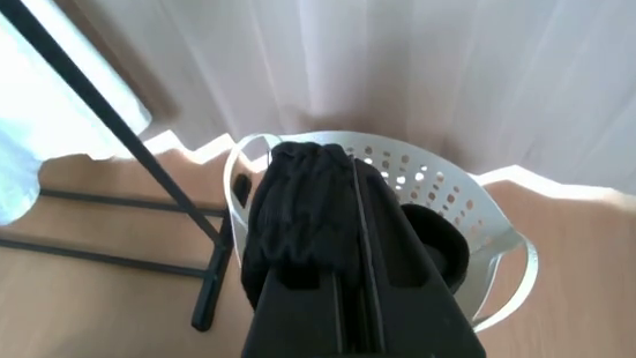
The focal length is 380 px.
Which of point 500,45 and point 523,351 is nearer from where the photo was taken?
point 500,45

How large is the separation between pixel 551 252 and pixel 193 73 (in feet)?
2.91

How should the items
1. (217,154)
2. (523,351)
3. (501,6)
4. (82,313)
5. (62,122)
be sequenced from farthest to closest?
(217,154) → (82,313) → (523,351) → (62,122) → (501,6)

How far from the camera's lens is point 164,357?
826 millimetres

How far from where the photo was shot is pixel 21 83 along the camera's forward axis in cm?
58.9

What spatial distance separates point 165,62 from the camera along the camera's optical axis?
80.2cm

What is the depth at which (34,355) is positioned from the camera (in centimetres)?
86.6

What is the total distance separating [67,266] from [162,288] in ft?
0.94

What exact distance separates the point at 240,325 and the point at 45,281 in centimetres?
54.9

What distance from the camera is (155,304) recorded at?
0.89 metres

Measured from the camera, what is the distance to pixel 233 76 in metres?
0.78

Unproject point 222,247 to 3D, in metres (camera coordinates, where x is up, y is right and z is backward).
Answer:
(-0.168, -0.233, -0.908)

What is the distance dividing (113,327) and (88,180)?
44.2 centimetres

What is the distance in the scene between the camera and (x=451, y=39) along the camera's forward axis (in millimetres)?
617

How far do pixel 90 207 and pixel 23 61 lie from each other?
575 mm

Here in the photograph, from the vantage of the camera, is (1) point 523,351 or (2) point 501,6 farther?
(1) point 523,351

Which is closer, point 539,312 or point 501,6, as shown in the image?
point 501,6

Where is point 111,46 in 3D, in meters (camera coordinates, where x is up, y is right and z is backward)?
(0.256, -0.401, -0.726)

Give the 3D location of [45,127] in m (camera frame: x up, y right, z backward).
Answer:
(0.093, -0.493, -0.669)

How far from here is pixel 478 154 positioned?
2.899 ft

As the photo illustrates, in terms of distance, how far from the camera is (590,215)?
922 mm

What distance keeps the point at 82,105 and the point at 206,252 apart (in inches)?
17.74

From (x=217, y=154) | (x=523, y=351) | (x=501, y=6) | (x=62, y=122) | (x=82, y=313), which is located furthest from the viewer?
(x=217, y=154)
